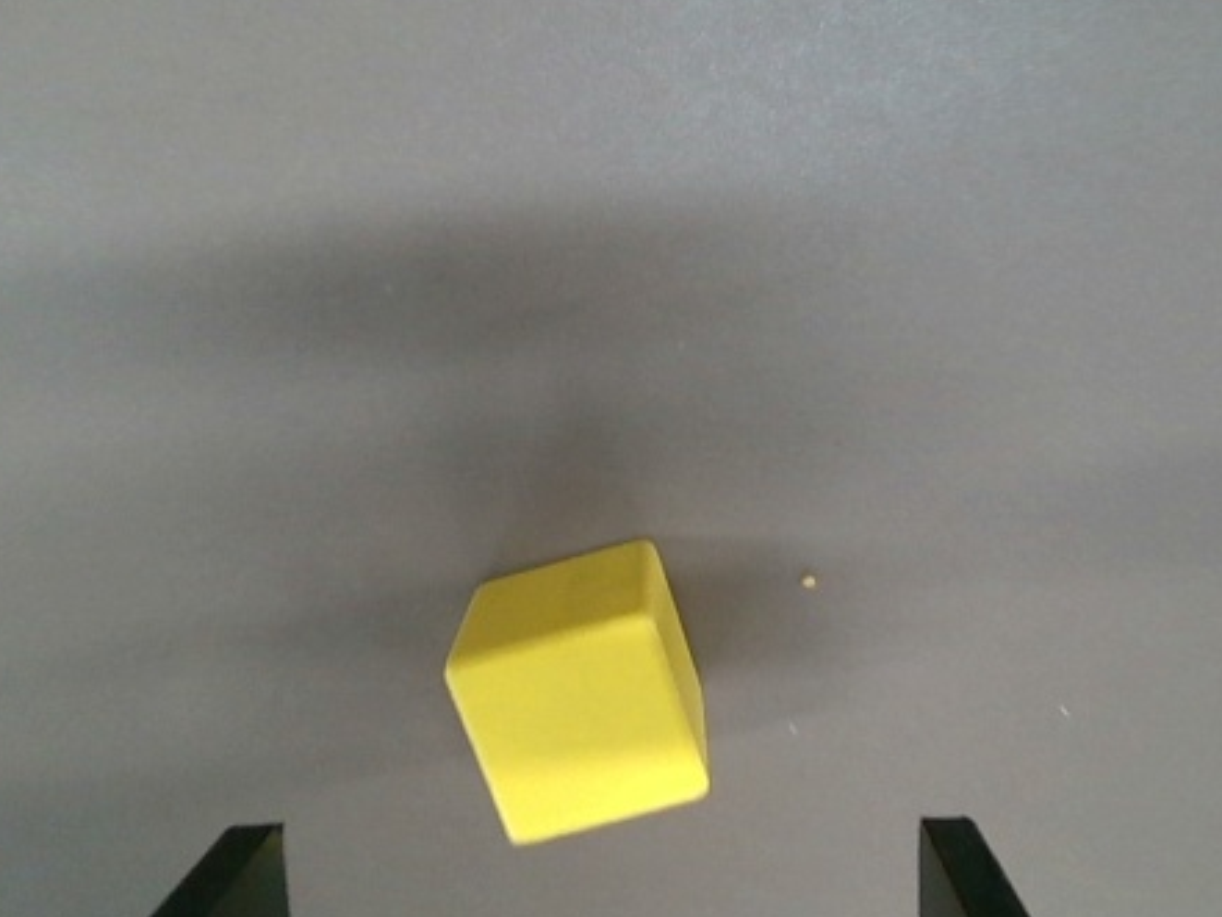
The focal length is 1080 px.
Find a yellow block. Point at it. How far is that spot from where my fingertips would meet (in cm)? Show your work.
Where the fingertips would meet: at (604, 840), depth ≈ 16.4 cm
Yellow block: at (572, 680), depth ≈ 23.9 cm
Ahead = object depth − fingertip depth = 23.9 − 16.4 = 7.5 cm
Right of the fingertips ≈ -1.2 cm
Down from the fingertips ≈ -0.9 cm
Straight-line distance = √(ahead² + right² + down²) = √(7.5² + (-1.2)² + (-0.9)²) = 7.6 cm
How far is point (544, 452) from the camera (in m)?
0.28
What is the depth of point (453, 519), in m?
0.28
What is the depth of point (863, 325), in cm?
26.7
